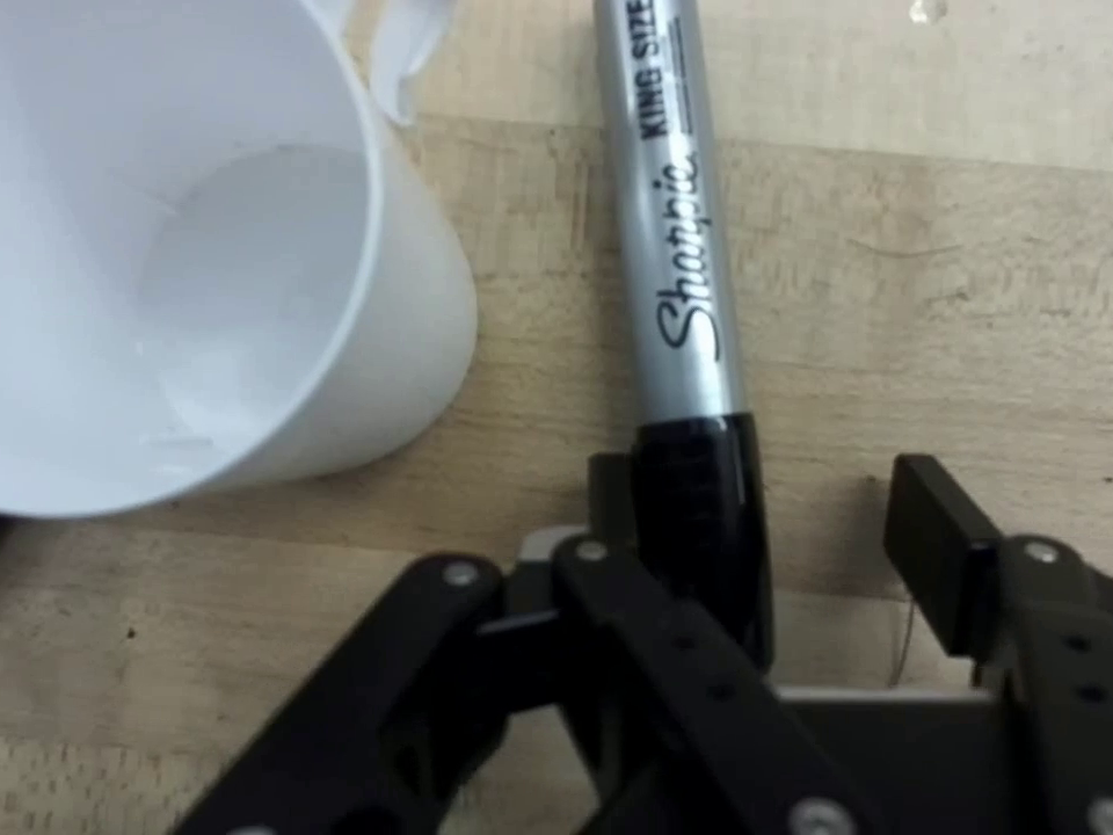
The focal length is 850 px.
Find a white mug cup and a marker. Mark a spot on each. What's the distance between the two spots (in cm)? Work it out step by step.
White mug cup: at (171, 297), depth ≈ 17.0 cm
Marker: at (696, 459), depth ≈ 15.6 cm
Gap across the image ≈ 10.9 cm
Depth gap = 17.0 - 15.6 = 1.4 cm
Straight-line distance = √(gap across the image² + depth gap²) = √(10.9² + 1.4²) = 11.0 cm
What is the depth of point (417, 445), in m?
0.18
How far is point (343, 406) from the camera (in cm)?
11.1
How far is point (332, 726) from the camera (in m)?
0.09
